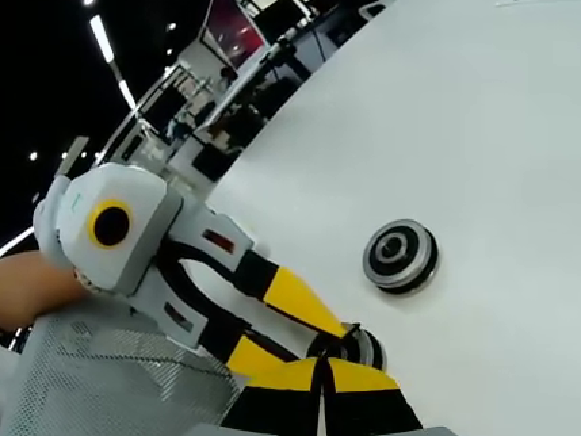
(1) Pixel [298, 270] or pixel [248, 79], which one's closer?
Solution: Pixel [298, 270]
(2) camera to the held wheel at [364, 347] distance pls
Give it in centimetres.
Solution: Approximately 12.7 cm
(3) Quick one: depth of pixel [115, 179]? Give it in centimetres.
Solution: Approximately 12.9 cm
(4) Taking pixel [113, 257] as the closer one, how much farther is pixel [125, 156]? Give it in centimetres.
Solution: Approximately 435.3 cm
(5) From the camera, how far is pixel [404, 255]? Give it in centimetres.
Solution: Approximately 13.9 cm
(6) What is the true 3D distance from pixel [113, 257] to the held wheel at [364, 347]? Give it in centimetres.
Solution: Approximately 14.0 cm
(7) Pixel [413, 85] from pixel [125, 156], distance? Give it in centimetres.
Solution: Approximately 534.5 cm
